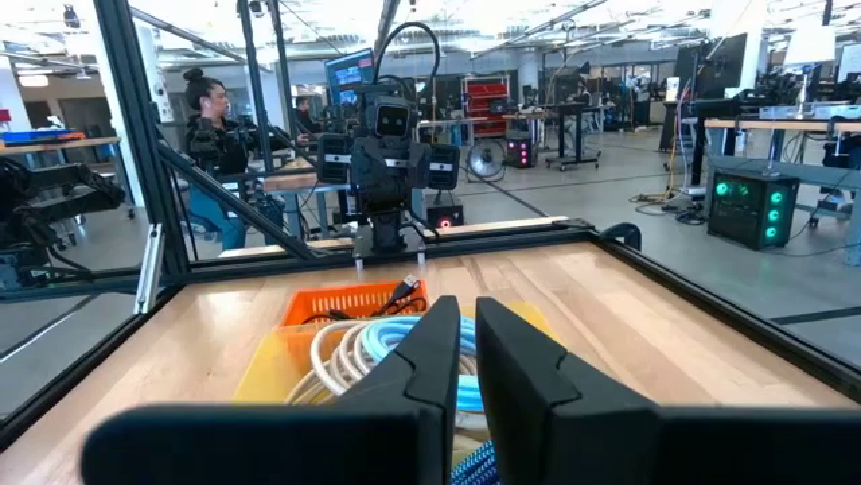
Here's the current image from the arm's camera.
how far till the fingertips are even with the yellow tray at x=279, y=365
1: 9 inches
2: 14 inches
1
Is the yellow tray on the left or right of the gripper as seen in the photo?
1: right
2: left
2
From the hand camera, give the yellow tray's vertical offset from the gripper centerline.
1: 8 inches down
2: 8 inches up
1
